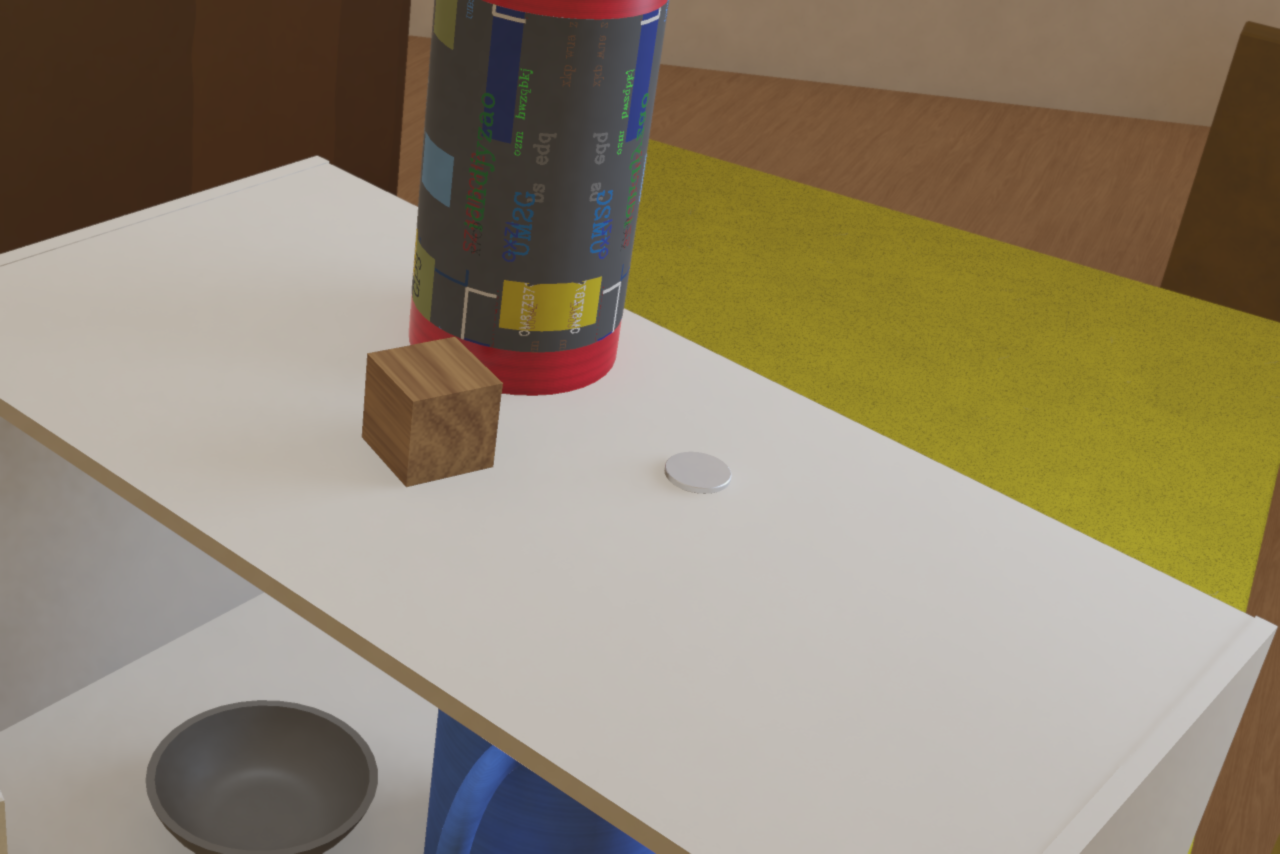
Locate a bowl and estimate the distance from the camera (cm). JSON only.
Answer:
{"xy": [261, 779], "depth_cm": 64.6}

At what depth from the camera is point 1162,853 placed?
0.499 metres

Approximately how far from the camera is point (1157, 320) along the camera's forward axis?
152.7 centimetres

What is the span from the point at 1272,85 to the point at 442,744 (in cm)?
252.3

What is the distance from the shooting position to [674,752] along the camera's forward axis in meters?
0.416

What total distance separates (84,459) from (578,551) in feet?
0.443

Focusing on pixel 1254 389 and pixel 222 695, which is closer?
pixel 222 695

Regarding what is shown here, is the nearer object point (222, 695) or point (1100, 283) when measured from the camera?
point (222, 695)

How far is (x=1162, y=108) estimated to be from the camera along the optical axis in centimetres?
401.3

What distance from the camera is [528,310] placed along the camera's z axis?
52.8 centimetres

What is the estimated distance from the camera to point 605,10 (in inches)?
19.09

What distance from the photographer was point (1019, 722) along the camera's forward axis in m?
0.443

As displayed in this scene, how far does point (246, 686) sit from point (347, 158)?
1.119 meters

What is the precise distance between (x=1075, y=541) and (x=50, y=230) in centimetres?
101.9

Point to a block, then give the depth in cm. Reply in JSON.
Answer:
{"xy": [431, 411], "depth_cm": 48.4}

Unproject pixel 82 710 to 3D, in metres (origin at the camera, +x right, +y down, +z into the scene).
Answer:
(-0.205, 0.104, 0.670)

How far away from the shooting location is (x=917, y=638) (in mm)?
466

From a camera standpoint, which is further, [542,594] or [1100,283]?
[1100,283]

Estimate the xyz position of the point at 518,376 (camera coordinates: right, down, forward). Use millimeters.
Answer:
(-36, -15, 539)
